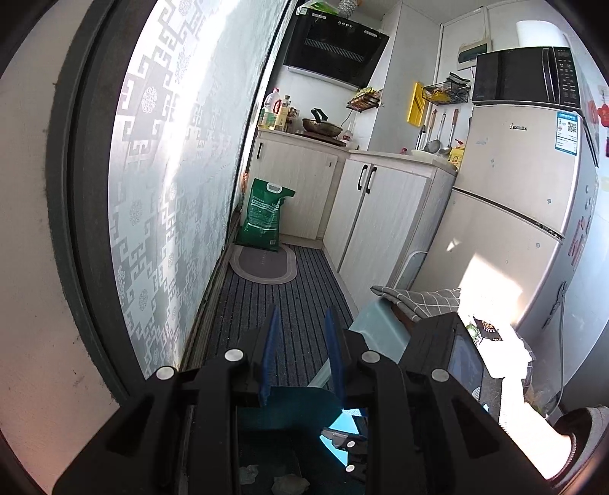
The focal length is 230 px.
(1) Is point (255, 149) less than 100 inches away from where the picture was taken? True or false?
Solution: True.
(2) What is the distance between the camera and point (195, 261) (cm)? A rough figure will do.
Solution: 52
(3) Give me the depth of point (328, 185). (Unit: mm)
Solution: 1466
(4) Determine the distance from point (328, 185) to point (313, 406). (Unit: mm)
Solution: 1327
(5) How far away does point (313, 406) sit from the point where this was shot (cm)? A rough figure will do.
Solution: 35
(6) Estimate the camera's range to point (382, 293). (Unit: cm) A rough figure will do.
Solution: 36
